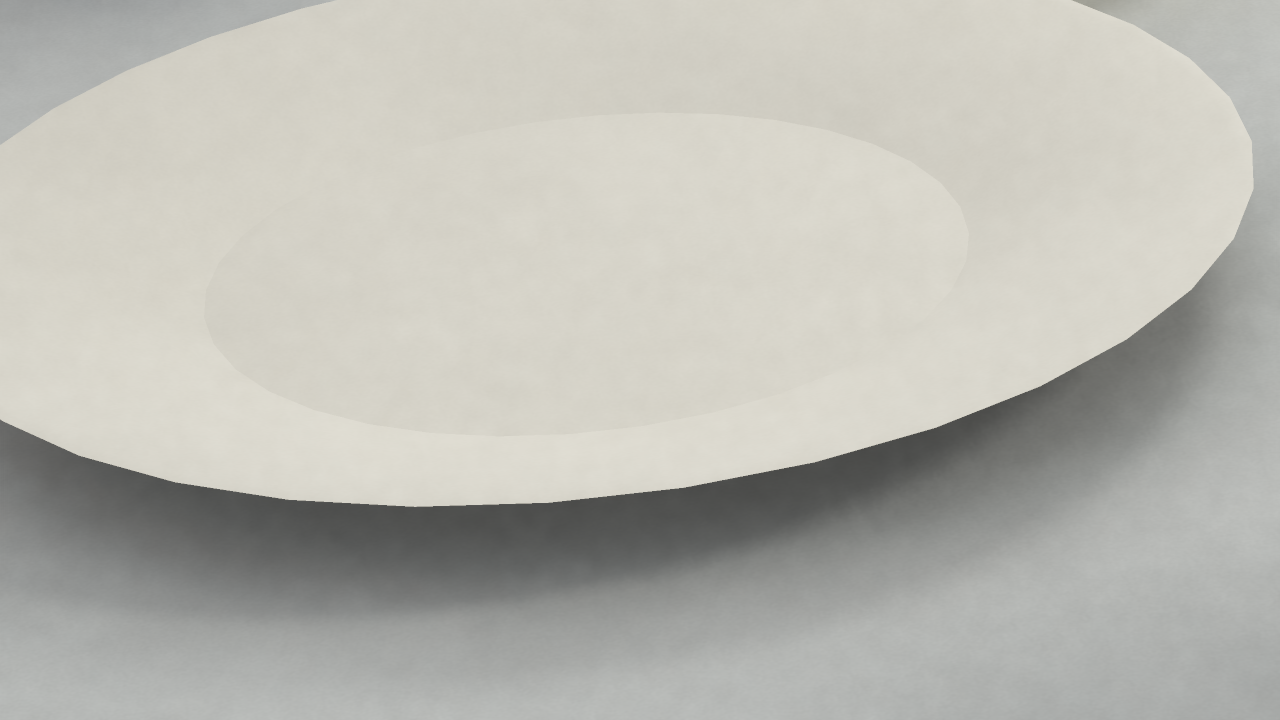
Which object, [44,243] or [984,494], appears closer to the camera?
[984,494]

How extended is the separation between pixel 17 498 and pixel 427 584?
86mm

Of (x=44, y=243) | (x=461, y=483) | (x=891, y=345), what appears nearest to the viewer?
(x=461, y=483)

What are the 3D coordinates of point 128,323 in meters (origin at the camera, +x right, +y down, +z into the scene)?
(-0.094, -0.007, 0.791)

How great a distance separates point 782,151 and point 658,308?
7.3 cm

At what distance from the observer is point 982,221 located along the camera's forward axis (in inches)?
31.72

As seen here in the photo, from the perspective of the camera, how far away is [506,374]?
76.7 centimetres

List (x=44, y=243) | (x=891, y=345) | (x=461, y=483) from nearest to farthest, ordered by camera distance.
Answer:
1. (x=461, y=483)
2. (x=891, y=345)
3. (x=44, y=243)

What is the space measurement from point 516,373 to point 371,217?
8.2 centimetres

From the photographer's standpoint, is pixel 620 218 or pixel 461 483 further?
pixel 620 218

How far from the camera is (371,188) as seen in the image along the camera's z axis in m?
0.850

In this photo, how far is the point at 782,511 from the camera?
0.719 m

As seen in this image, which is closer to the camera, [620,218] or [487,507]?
[487,507]

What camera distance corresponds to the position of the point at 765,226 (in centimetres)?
81.5

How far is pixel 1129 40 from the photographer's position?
84.5 cm

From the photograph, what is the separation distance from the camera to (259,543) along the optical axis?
0.726 metres

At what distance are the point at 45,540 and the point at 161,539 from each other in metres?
0.021

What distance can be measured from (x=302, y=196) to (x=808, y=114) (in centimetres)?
10.3

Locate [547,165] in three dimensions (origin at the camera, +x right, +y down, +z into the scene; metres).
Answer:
(-0.018, -0.039, 0.852)

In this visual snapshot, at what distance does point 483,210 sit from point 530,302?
0.150 ft

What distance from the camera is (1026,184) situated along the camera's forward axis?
2.663 feet

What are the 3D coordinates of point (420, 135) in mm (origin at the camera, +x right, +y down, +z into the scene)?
(-44, -45, 869)

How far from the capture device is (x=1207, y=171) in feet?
2.582
